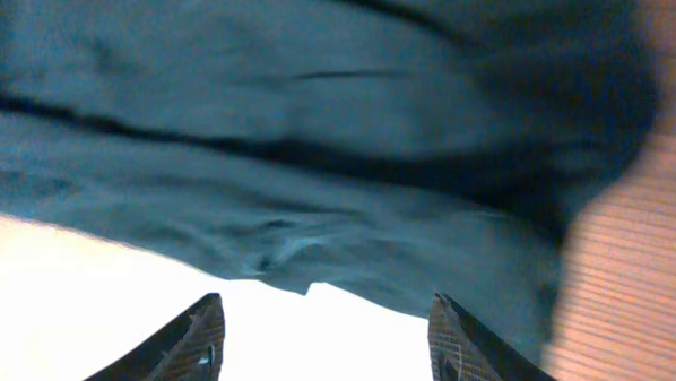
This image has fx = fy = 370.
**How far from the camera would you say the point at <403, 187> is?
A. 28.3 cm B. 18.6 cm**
B.

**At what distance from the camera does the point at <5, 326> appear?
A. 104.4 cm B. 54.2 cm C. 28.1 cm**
C.

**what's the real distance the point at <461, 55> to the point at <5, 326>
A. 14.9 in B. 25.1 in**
A.

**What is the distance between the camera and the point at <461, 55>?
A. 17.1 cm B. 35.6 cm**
A.

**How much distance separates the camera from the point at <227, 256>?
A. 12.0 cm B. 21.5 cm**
B.

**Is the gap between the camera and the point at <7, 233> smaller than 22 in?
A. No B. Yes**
B.

